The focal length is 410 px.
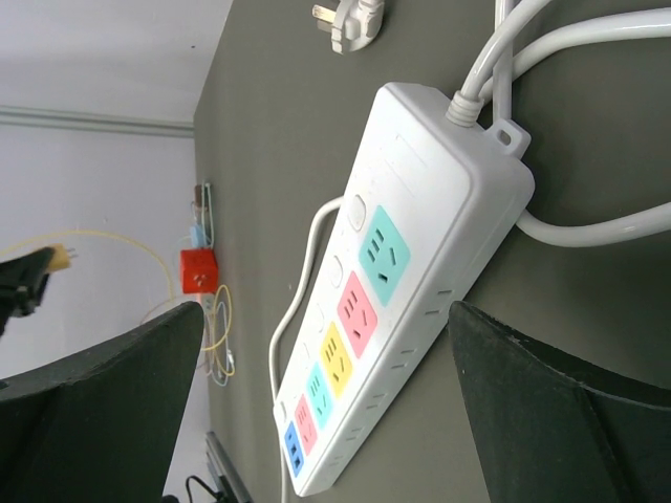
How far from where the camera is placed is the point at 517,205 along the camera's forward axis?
0.141 meters

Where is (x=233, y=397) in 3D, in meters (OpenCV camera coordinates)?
(-0.166, 0.232, 0.664)

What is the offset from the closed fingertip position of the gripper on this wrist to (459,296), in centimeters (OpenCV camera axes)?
(5.6, -0.3, 2.3)

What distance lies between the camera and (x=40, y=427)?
0.215 ft

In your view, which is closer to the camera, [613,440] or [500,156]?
[613,440]

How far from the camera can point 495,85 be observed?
0.497 ft

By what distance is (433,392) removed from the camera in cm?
21.0

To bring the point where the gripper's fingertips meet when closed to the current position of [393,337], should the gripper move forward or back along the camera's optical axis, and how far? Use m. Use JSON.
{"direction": "forward", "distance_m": 0.033}

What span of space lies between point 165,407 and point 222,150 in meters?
0.608

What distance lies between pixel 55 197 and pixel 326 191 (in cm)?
82.4

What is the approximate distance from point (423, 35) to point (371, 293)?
0.134 metres

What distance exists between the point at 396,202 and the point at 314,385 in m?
0.152

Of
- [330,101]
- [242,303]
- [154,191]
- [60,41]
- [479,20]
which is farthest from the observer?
[154,191]

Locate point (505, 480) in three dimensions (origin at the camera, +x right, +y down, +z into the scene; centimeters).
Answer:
(4.3, 5.7, 10.2)

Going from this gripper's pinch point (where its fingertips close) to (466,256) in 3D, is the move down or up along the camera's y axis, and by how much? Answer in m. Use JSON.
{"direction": "up", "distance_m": 0.020}

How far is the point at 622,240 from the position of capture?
0.385ft

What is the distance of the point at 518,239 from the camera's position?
0.160 m

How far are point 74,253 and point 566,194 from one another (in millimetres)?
987

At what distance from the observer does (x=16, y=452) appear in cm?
6.1

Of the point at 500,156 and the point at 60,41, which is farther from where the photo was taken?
the point at 60,41

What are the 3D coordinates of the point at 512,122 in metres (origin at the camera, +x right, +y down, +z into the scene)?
(0.064, -0.048, 0.147)

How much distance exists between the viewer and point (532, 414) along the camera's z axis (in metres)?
0.090

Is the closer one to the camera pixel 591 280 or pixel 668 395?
pixel 668 395

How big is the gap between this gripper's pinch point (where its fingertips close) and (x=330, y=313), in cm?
9.1

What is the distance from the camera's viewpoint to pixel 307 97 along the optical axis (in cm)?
34.1

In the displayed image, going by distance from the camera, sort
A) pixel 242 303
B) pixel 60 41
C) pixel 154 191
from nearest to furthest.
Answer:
pixel 242 303, pixel 60 41, pixel 154 191

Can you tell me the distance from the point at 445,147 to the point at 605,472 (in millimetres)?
106
